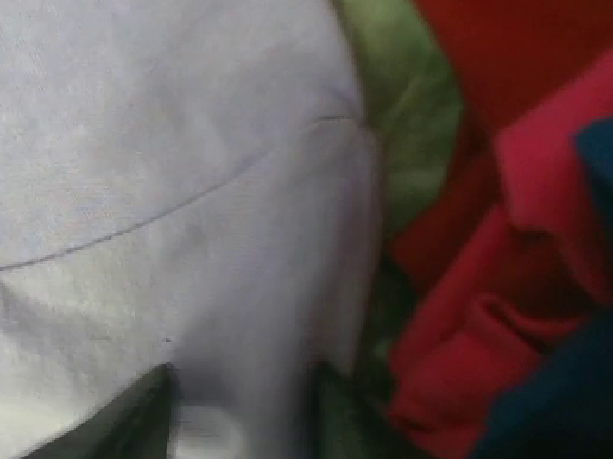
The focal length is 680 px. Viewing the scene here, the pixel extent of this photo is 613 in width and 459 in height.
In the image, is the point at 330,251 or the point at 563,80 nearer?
the point at 563,80

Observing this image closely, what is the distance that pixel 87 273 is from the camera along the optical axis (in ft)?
0.48

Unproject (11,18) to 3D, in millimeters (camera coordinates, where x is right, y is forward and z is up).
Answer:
(-58, 133, 41)

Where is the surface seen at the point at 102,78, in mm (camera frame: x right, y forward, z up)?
(-41, 139, 30)

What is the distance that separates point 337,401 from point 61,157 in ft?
0.25

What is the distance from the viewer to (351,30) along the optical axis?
14.4cm

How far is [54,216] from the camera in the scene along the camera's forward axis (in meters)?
0.14

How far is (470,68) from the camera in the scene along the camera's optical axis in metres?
0.13

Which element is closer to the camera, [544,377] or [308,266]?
[544,377]

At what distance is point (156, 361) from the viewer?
155mm

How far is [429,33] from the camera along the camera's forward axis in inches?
5.74

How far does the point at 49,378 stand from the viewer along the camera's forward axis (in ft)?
0.51

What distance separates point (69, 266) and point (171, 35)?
5.4 cm

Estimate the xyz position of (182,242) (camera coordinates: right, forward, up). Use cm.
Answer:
(-2.7, 14.8, -0.3)

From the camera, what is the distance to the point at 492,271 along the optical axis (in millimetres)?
131

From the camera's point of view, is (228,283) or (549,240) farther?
(228,283)

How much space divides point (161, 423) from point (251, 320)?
3.1cm

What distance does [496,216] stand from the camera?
0.13m

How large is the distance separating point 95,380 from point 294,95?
8.0cm

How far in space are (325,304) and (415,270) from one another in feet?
0.07
